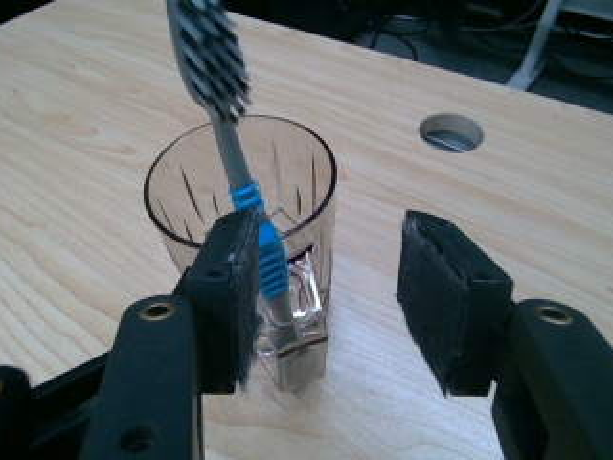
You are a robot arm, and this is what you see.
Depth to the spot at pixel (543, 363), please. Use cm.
Close to 6.0 centimeters.
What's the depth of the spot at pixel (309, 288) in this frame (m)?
0.154 meters.
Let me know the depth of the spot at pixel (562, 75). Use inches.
It's about 59.6 inches away.
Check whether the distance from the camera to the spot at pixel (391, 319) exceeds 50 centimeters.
Nope
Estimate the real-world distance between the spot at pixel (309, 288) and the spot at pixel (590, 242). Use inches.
Roughly 8.1 inches.
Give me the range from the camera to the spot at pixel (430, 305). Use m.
Its depth is about 0.088 meters.
